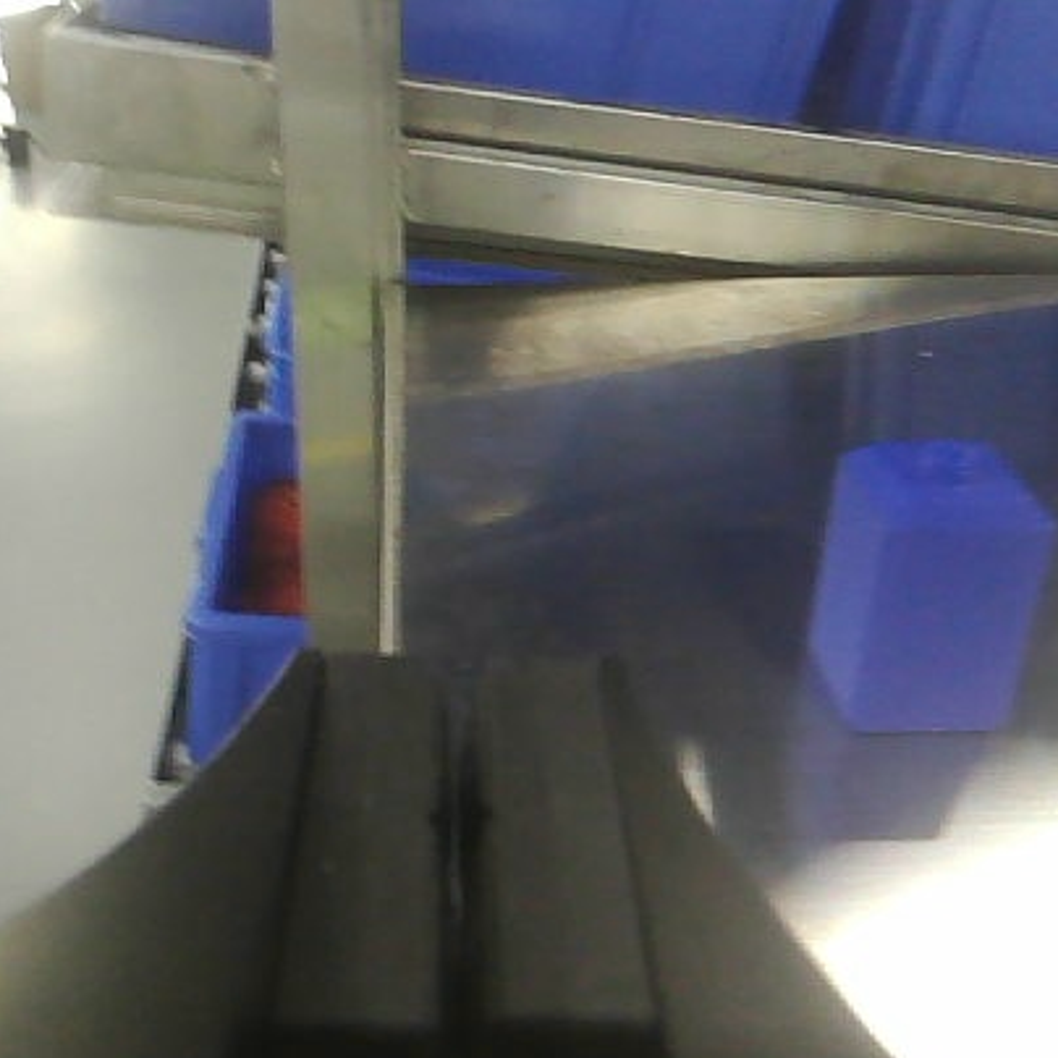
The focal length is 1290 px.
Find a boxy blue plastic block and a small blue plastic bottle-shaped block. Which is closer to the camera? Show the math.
Boxy blue plastic block: pixel (237, 650), depth: about 94.7 cm
Small blue plastic bottle-shaped block: pixel (936, 546), depth: about 33.5 cm
Depths: 33.5 < 94.7
Answer: small blue plastic bottle-shaped block
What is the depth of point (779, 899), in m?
0.309
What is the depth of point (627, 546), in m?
0.455
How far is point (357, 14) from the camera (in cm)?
62.5
